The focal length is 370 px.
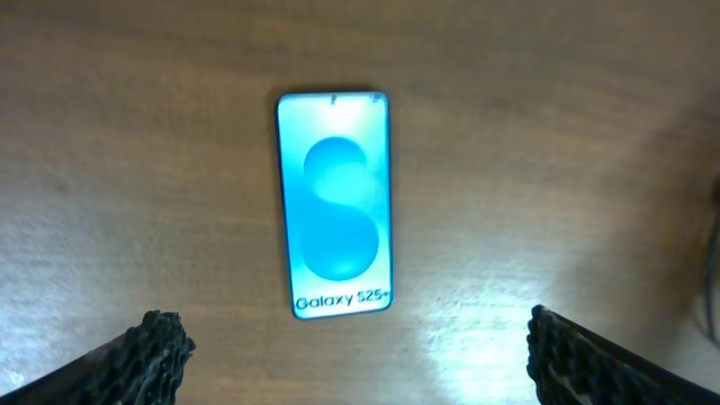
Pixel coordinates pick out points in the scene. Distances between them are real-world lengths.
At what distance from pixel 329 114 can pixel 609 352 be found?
0.203m

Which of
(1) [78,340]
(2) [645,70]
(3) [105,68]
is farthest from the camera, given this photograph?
(2) [645,70]

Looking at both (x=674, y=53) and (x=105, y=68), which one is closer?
(x=105, y=68)

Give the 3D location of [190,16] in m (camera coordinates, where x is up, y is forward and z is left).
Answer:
(0.114, 0.221, 0.104)

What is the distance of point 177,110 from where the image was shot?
230 millimetres

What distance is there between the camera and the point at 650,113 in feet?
0.980

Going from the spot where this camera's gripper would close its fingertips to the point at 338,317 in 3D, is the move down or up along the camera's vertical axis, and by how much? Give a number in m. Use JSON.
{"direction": "down", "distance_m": 0.054}

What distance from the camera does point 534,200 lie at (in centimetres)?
29.4

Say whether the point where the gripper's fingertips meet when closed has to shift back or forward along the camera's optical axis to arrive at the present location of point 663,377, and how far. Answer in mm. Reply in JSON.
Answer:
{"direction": "back", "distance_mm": 35}

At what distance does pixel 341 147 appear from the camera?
0.245m

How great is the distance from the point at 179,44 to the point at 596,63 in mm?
300

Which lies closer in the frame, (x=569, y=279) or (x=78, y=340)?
(x=78, y=340)

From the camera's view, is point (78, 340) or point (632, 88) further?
point (632, 88)

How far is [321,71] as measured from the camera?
242mm

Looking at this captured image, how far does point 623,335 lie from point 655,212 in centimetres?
12.0

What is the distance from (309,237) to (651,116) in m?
0.296

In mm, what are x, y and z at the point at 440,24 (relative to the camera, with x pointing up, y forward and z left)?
(124, 252, -55)

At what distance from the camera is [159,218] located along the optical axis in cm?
24.1

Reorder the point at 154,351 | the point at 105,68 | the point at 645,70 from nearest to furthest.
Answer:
the point at 154,351
the point at 105,68
the point at 645,70

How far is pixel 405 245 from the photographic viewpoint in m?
0.279

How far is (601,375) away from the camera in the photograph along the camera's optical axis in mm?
70

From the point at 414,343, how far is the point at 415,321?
0.066 feet

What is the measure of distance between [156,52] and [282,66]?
0.249ft

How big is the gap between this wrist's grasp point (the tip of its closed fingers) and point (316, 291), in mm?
173

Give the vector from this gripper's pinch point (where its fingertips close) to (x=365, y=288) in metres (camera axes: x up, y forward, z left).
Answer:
(-0.029, 0.174, -0.004)

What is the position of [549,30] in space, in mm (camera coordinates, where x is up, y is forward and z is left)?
(127, 268, -140)

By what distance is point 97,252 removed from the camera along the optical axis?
0.778 feet
